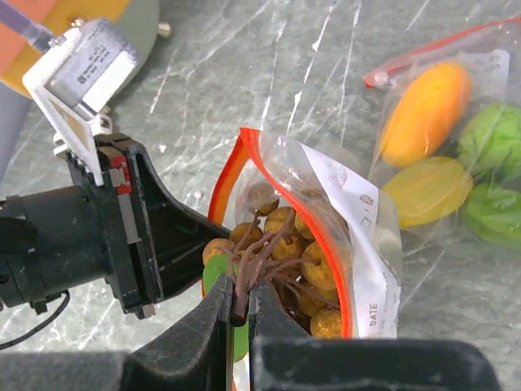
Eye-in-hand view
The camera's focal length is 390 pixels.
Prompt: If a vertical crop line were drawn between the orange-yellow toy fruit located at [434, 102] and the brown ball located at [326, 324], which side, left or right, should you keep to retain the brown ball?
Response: Left

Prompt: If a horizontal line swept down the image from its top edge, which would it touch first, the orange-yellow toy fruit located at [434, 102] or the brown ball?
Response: The orange-yellow toy fruit

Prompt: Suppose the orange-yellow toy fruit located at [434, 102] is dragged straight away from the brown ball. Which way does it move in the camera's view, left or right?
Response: Right

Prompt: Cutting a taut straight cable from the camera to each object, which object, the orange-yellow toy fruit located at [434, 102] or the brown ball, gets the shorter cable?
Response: The brown ball

